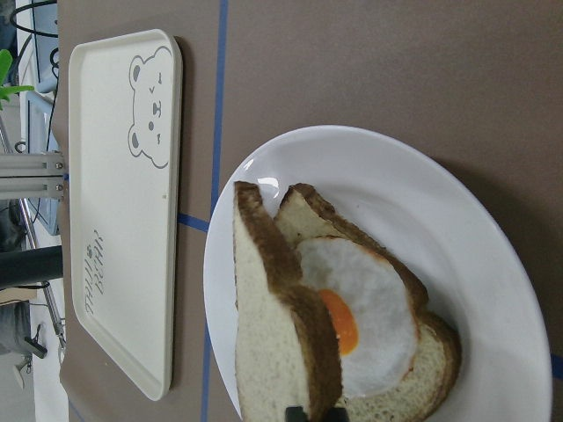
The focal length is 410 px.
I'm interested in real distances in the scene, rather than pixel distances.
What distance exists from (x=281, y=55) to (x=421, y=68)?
106 mm

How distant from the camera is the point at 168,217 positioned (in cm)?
38.2

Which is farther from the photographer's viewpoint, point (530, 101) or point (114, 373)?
point (114, 373)

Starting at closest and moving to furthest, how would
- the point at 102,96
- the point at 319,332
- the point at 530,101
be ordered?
the point at 319,332 → the point at 530,101 → the point at 102,96

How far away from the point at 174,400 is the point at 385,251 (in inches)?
12.66

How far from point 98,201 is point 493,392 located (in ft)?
1.599

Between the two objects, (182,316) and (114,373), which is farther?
(114,373)

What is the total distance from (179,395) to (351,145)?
0.342 m

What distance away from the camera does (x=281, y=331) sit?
135 millimetres

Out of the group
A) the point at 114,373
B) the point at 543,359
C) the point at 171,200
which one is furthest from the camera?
the point at 114,373

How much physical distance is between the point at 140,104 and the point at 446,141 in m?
0.328

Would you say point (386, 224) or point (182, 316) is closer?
point (386, 224)

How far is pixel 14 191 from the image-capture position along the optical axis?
56.7 centimetres

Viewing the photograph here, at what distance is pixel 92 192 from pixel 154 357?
0.232m

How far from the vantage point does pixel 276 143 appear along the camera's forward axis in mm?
239

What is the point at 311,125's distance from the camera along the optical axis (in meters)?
0.266

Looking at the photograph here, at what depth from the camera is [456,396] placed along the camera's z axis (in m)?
0.195

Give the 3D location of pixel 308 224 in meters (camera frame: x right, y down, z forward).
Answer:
(0.015, 0.009, 0.236)

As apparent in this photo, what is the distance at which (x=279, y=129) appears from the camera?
288 millimetres

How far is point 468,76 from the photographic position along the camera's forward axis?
7.65 inches

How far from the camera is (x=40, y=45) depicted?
889 mm

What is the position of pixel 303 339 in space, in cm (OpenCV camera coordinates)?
(0.6, 4.0, 12.5)

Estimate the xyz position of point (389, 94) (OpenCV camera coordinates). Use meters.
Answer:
(0.059, -0.064, 0.225)
